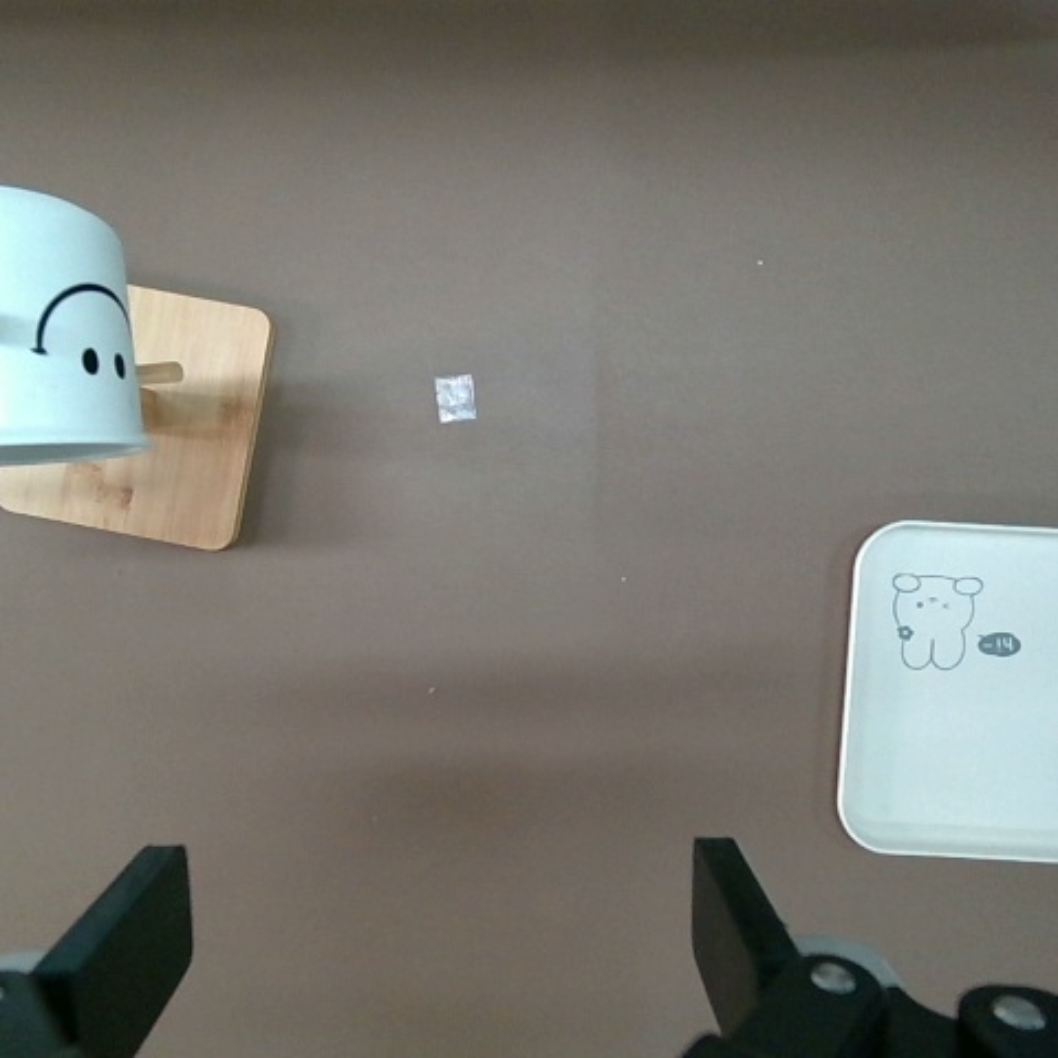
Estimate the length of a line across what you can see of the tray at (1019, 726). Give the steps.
Actual span ≈ 21.7 cm
Opposite edges: (1016, 858), (1034, 530)
Span in pixels = √((1034 − 1016)² + (858 − 530)²) = 328 px
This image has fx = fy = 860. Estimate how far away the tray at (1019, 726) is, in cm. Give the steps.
Depth = focal length × actual span / span in pixels = 860 × 21.7 / 328 = 56.9 cm
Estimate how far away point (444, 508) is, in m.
0.561
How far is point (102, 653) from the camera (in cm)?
57.0
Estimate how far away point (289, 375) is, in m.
0.559
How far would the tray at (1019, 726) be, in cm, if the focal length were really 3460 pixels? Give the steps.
Depth = focal length × actual span / span in pixels = 3460 × 21.7 / 328 = 228.9 cm
